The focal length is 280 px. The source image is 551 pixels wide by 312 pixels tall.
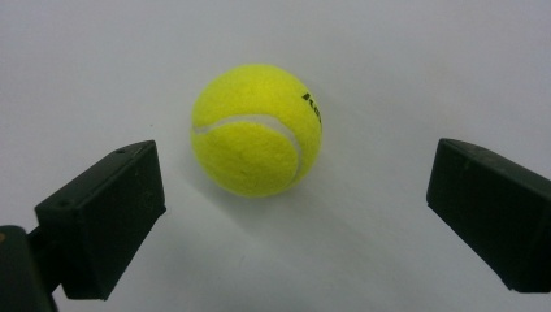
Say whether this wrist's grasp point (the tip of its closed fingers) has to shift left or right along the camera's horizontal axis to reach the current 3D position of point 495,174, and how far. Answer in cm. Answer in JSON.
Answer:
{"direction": "right", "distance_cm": 4.6}

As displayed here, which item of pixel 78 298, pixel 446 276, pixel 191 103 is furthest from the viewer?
pixel 191 103

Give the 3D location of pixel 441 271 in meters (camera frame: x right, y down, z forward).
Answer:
(0.091, 0.063, 0.154)

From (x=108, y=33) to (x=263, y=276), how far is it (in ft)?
0.66

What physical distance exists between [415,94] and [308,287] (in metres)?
0.14

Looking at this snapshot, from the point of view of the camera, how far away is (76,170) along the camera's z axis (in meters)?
0.17

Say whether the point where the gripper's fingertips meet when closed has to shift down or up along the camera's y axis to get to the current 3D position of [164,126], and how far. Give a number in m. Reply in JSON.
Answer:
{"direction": "up", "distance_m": 0.025}

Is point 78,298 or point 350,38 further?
point 350,38

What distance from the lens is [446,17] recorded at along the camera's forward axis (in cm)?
20.5

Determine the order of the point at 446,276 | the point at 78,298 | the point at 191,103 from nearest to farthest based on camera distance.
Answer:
the point at 78,298, the point at 446,276, the point at 191,103

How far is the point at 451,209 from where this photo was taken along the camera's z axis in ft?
0.28

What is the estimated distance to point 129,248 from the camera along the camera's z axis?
0.08 meters

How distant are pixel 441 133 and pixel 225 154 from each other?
0.459 feet

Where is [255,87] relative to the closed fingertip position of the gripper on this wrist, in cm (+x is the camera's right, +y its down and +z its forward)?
(-1.7, -3.5, 0.8)

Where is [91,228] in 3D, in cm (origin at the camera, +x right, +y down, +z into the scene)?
(-4.1, 1.6, 6.3)

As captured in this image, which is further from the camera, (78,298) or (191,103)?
(191,103)

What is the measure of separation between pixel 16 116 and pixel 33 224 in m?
0.08

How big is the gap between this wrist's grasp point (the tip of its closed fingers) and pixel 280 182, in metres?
0.02

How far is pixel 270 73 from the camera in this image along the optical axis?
127mm

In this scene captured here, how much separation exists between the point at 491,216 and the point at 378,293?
0.10 meters

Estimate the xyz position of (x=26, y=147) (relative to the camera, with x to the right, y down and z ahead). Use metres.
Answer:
(-0.158, -0.005, 0.179)

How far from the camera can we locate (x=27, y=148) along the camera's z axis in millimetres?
178

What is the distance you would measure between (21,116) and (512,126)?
319 mm

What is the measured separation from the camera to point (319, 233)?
0.16 metres

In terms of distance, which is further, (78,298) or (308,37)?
(308,37)

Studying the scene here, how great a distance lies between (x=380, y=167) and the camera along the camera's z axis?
0.567ft

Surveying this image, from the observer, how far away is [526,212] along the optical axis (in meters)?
0.06
